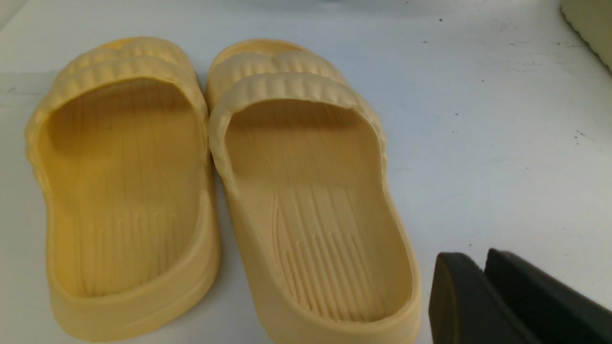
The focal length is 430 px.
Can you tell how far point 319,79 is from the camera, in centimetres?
Estimated at 24.2 cm.
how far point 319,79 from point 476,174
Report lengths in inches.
It's about 4.9 in.
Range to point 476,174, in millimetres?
The depth is 282 mm.
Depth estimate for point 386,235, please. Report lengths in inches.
It's about 8.9 in away.
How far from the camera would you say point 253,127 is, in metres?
0.292 m, roughly.
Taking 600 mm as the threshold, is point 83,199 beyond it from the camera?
no
